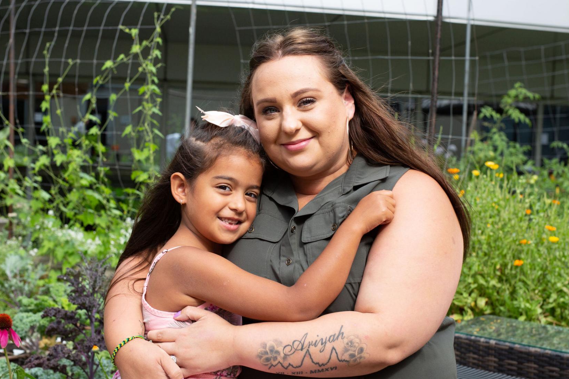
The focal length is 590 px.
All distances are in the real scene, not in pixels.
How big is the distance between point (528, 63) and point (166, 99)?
6850 mm

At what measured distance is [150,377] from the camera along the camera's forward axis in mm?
1491

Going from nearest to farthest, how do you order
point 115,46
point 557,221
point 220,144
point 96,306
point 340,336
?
point 340,336, point 220,144, point 96,306, point 557,221, point 115,46

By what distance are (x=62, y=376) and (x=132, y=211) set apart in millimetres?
2323

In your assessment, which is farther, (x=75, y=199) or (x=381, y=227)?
(x=75, y=199)

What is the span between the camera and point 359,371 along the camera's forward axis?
55.8 inches

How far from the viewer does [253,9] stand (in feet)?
27.0

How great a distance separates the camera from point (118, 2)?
8258mm

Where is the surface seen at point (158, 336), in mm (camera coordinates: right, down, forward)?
(-335, 391, 1561)

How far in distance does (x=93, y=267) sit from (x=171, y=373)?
1429 mm

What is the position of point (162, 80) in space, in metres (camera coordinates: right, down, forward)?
(-2.15, -1.93, 10.48)

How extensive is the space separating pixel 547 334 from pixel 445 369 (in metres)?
1.75

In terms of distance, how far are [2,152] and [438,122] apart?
7.82 m

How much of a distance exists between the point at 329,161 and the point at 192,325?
0.60 m

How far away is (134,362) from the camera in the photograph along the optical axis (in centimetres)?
152

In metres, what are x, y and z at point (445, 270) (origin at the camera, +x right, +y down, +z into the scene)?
(0.41, 0.20, 1.48)

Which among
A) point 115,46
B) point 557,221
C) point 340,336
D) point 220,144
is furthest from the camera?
point 115,46

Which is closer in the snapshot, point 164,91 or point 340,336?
point 340,336

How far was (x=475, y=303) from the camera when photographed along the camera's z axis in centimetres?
401

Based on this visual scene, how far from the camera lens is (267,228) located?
1740 mm

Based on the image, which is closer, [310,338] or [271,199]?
[310,338]

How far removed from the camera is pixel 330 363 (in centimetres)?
140

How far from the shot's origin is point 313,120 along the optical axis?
1.62m
